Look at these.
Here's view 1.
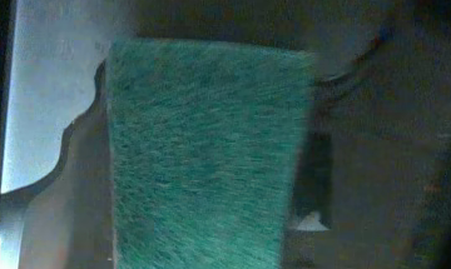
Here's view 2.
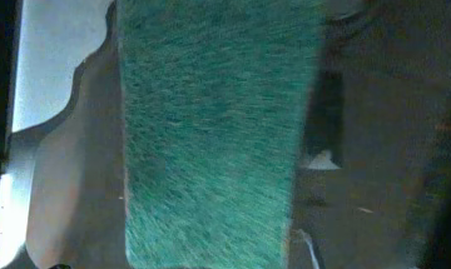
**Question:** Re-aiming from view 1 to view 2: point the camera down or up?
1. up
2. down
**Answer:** 2.

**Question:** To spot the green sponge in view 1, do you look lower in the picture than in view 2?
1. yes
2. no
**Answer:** 1.

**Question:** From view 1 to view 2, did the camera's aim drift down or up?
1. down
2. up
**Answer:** 1.

